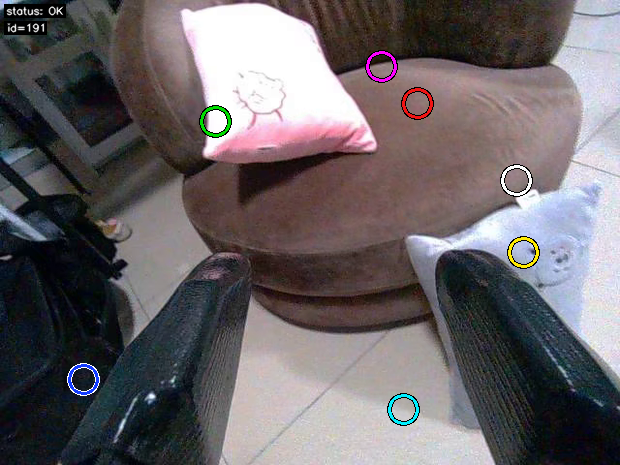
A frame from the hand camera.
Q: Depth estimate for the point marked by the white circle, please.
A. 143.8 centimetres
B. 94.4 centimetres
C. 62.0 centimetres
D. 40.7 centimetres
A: C
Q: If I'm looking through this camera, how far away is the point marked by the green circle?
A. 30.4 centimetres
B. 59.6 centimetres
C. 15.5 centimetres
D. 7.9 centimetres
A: B
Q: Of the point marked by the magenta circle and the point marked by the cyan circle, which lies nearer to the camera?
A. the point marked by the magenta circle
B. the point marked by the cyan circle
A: B
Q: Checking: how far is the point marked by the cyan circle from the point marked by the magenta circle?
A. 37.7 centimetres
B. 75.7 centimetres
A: B
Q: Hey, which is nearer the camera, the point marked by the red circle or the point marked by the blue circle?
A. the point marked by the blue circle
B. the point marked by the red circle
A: B
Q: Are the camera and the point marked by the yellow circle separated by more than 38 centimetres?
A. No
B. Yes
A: B
